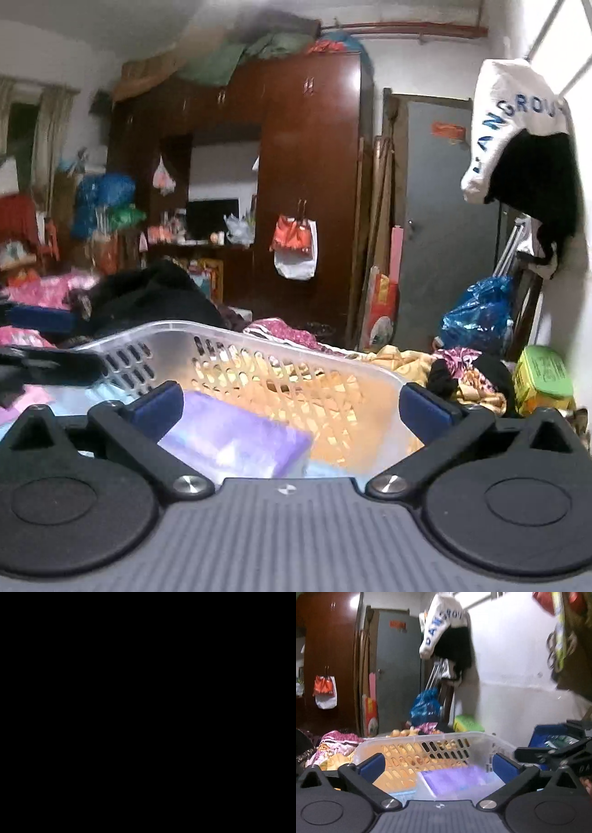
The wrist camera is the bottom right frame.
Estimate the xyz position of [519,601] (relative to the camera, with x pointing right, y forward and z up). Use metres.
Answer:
(0.505, 0.827, 0.734)

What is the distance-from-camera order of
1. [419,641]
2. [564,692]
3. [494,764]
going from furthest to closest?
[419,641] > [564,692] > [494,764]

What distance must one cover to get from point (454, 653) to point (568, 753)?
1.258 metres

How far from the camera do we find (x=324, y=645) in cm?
167.3

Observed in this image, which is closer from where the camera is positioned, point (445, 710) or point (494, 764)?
point (494, 764)

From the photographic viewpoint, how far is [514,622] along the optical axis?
2.999 feet

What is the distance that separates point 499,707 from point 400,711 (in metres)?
1.909

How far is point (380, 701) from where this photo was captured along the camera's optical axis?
249.7 cm

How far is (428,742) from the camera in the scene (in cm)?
31.8

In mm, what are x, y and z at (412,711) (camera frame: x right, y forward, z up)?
(-306, 1601, 11)

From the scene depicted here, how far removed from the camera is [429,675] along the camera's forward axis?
2.567m

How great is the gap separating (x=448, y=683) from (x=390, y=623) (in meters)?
1.624

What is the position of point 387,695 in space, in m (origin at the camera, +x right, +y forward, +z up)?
(-0.902, 2.539, 0.270)

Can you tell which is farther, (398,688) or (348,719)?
(398,688)

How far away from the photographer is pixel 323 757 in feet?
2.491

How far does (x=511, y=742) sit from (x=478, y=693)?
0.497m

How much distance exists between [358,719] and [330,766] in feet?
5.444

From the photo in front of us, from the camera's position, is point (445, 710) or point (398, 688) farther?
point (398, 688)

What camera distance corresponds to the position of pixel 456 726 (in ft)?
4.371

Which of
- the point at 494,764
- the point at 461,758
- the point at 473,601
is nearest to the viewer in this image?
the point at 494,764

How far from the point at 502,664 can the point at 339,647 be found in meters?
2.026

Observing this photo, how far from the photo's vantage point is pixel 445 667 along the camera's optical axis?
152.1 cm

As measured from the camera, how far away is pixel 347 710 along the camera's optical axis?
79.78 inches
